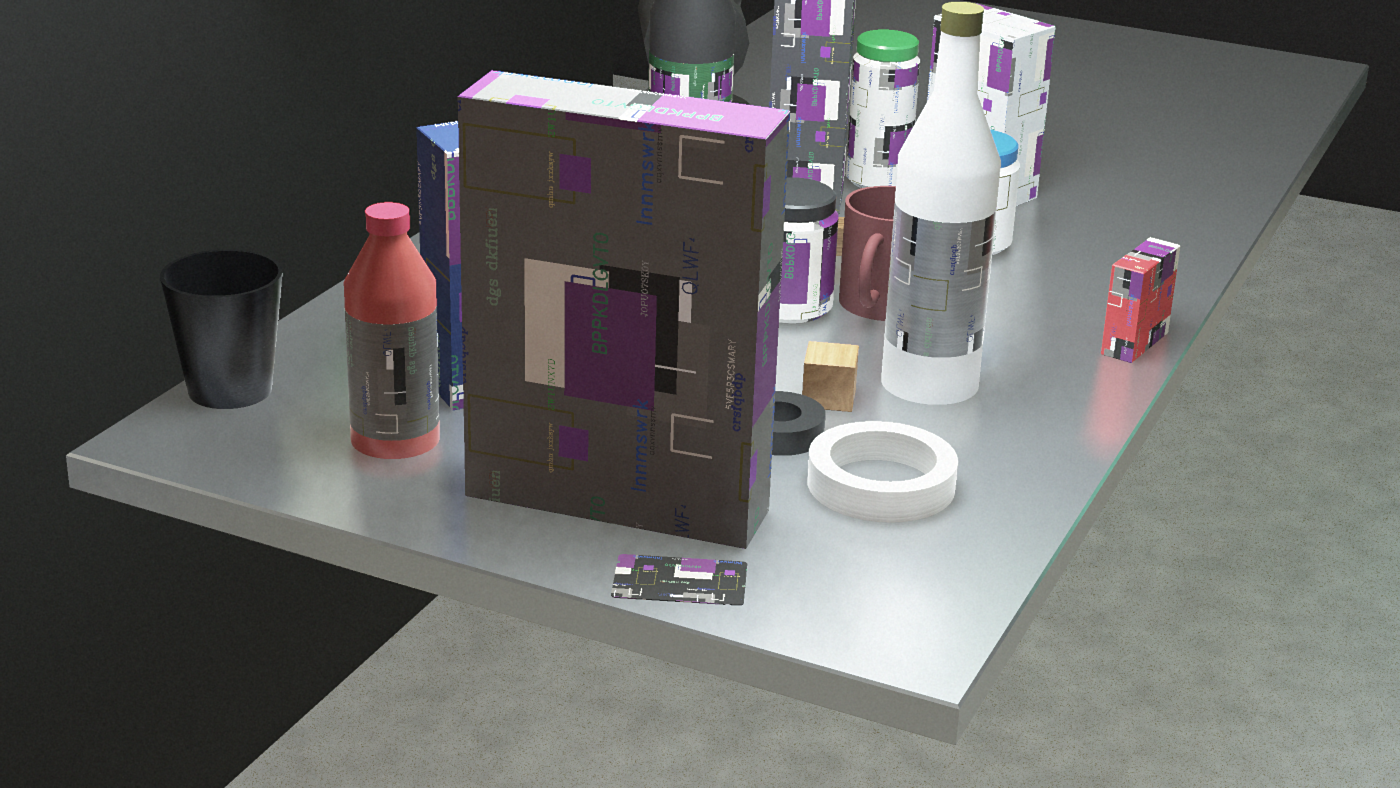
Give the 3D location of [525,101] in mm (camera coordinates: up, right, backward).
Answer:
(185, -110, -1374)

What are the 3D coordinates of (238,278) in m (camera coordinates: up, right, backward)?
(0.088, -0.350, -1.645)

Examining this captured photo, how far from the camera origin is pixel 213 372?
159.9 cm

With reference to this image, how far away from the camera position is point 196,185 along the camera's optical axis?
2.11 metres

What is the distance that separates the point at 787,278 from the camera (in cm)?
176.2

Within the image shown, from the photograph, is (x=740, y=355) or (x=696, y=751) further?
(x=696, y=751)

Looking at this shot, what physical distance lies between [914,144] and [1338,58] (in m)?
2.66

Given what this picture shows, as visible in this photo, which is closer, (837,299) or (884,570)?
(884,570)

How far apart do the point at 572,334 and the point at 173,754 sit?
107.2 cm

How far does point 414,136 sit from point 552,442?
3.526 feet

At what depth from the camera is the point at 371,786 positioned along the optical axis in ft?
7.92

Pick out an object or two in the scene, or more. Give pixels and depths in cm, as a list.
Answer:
- box (1140,299): 171.3 cm
- card (680,579): 142.1 cm

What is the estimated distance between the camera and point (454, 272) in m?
1.58

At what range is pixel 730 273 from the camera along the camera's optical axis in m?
1.37

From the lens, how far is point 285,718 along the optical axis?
98.03 inches

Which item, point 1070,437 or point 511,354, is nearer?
point 511,354

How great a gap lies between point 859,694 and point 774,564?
5.55 inches

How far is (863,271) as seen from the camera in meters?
1.74
